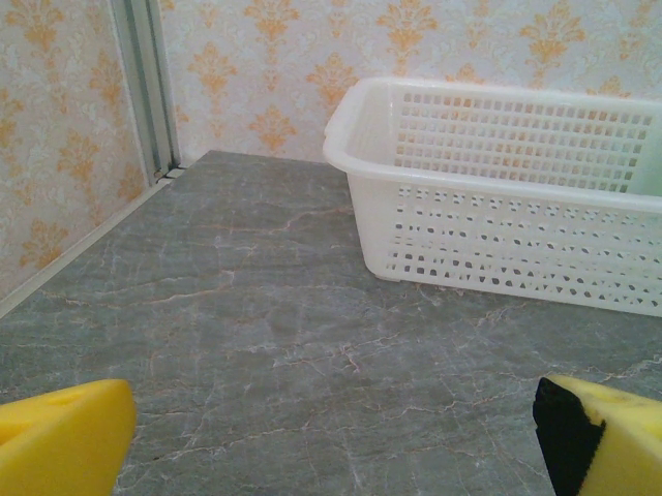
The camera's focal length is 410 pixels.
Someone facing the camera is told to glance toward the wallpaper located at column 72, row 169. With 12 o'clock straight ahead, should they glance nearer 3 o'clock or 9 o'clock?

3 o'clock

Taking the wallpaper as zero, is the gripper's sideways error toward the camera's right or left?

right

